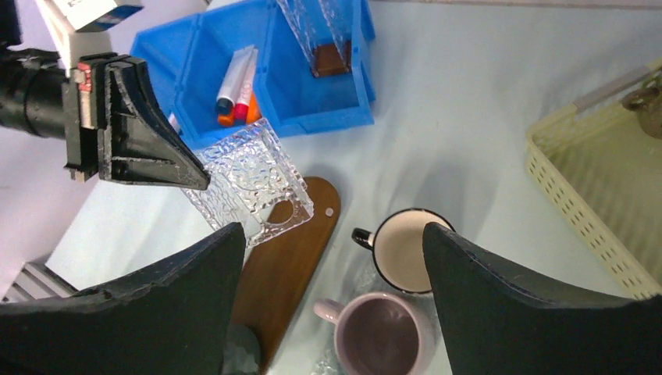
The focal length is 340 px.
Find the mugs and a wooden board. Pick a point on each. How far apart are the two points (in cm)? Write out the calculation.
Mugs: at (407, 250), depth ≈ 35.4 cm
Wooden board: at (293, 250), depth ≈ 46.6 cm
Gap in the image plane ≈ 13.5 cm
Depth gap = 46.6 - 35.4 = 11.2 cm
Distance = √(gap in the image plane² + depth gap²) = √(13.5² + 11.2²) = 17.5 cm
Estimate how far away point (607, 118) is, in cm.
39.9
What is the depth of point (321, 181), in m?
0.493
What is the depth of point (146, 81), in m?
0.286
